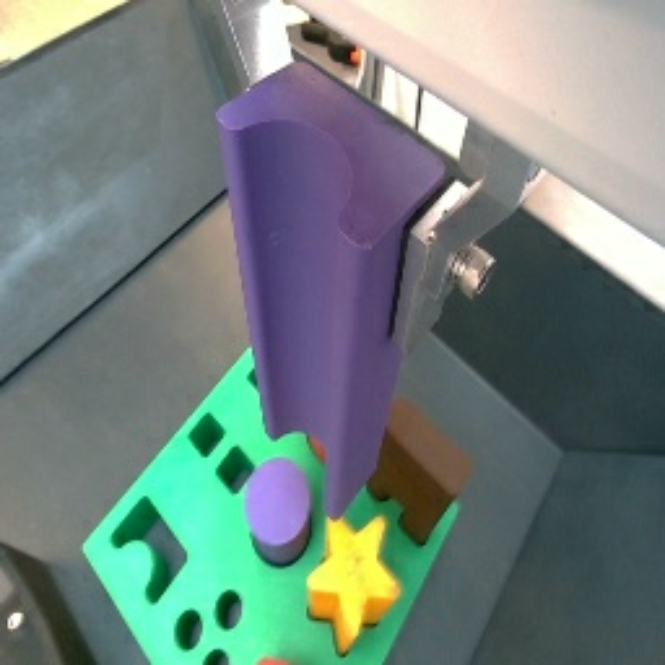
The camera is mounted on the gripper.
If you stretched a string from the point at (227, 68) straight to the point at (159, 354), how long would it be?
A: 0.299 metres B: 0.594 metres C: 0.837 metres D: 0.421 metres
A
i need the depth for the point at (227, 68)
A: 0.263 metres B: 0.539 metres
B
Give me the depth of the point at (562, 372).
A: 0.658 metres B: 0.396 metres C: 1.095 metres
B
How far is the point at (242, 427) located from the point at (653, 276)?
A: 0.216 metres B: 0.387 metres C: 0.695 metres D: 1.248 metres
B
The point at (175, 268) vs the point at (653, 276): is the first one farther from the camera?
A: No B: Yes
B
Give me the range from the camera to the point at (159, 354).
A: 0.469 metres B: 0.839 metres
A
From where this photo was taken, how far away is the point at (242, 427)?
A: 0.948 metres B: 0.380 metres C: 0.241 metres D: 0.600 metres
B
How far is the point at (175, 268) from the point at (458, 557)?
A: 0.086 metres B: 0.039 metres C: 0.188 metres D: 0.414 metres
D
